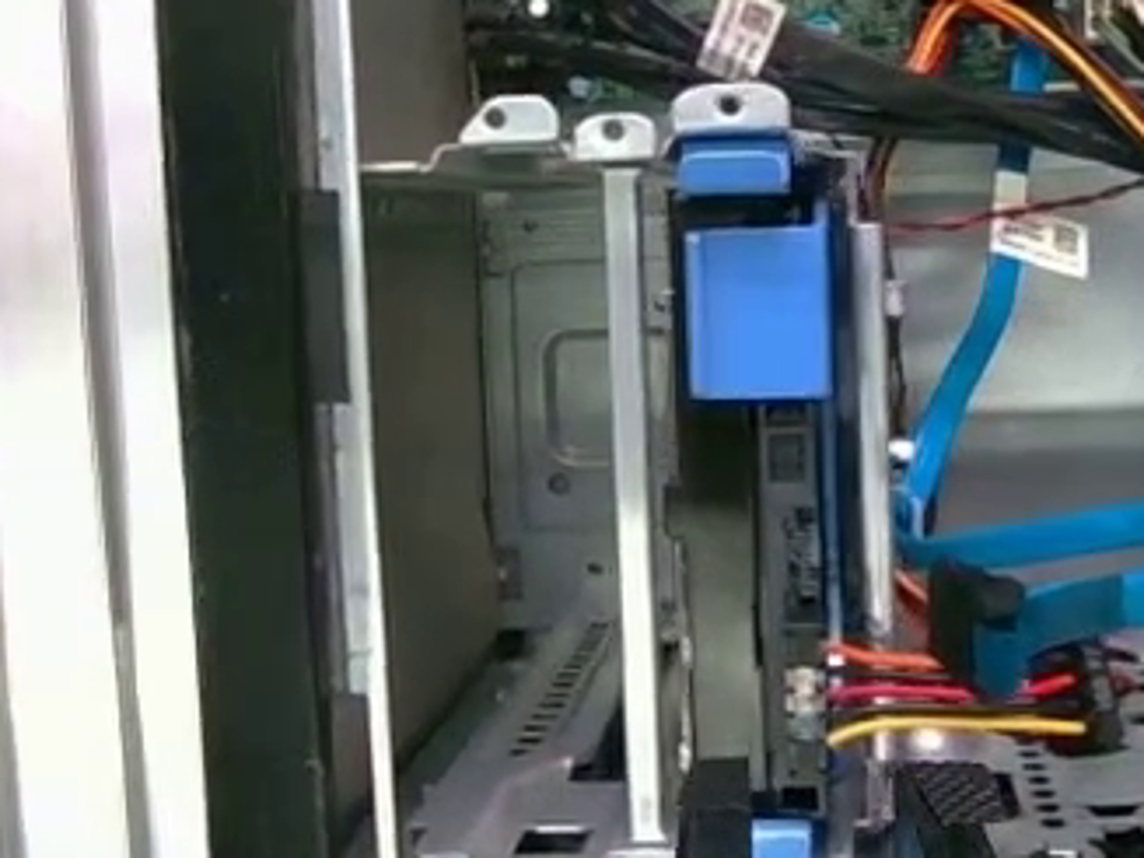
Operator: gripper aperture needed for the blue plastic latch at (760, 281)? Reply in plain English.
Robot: Just about 2.2 cm.
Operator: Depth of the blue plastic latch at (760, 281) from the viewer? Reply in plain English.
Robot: Looks like 21.4 cm.
